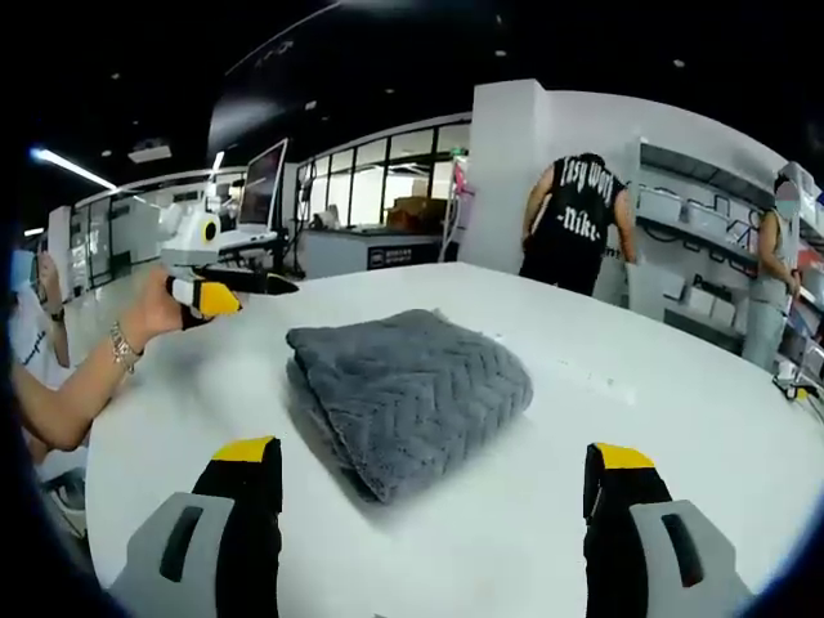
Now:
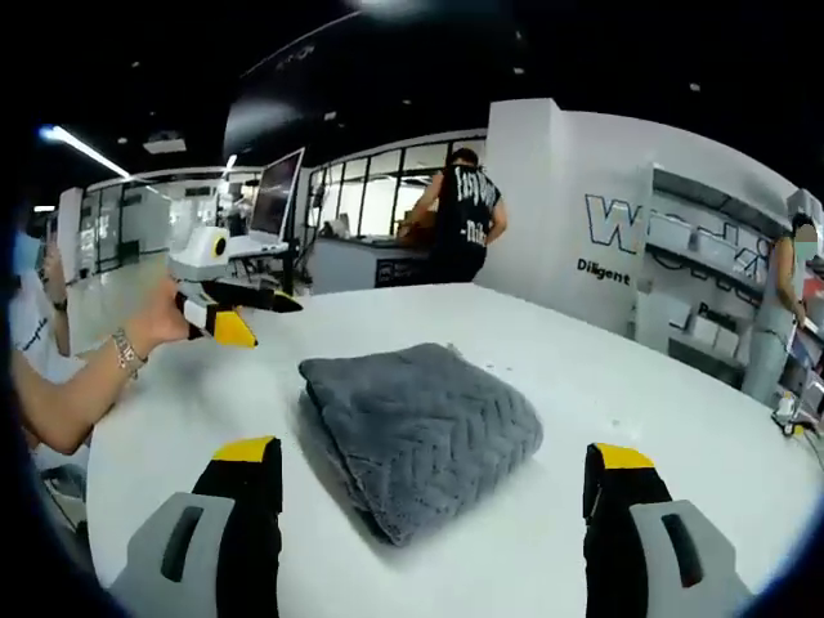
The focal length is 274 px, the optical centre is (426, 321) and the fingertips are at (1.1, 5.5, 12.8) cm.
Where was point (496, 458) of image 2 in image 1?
[483, 411]
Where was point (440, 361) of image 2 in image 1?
[425, 322]
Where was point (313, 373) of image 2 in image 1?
[299, 338]
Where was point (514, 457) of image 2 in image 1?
[502, 411]
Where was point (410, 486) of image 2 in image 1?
[391, 435]
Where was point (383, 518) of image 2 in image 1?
[365, 470]
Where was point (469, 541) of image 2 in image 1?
[459, 499]
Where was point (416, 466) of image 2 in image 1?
[398, 417]
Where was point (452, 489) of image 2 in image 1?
[437, 440]
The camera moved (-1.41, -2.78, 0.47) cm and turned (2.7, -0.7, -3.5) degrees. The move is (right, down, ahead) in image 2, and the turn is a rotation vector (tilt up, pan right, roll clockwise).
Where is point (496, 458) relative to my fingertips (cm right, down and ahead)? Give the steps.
Same point in image 1: (483, 411)
Lens distortion: too large to triangulate
Estimated depth: about 19.2 cm
Right of the camera: about 5.5 cm
Down from the camera: about 10.8 cm
Offset = (right, down, depth) - fingertips = (5.5, 10.8, 19.2) - (1.1, 5.5, 12.8) = (4.4, 5.3, 6.4) cm
Between the fingers? no
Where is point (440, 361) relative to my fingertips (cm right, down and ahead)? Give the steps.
Same point in image 1: (425, 322)
Lens distortion: small
Without the rotation = (425, 322) rotated by (-2.7, 0.7, 3.5) degrees = (428, 335)
Disparity in y = 335 - 361 = -26 px
Pixels from centre = 335 - 321 = 14 px
Depth = (focal length * move down - pixels from centre * move ahead) / disparity = (274 * (-2.78) - 14 * 0.47) / (-26) = (-761.72 - 6.58) / (-26) = -768.3 / (-26) = 29.5 cm
Right of the camera = (x - centre x) * depth / focal length = (440 - 426) * 29.5 / 274 = 1.5 cm
Down from the camera = (y - centre y) * depth / focal length = (361 - 321) * 29.5 / 274 = 4.3 cm
Offset = (right, down, depth) - fingertips = (1.5, 4.3, 29.5) - (1.1, 5.5, 12.8) = (0.4, -1.2, 16.7) cm
Between the fingers? no
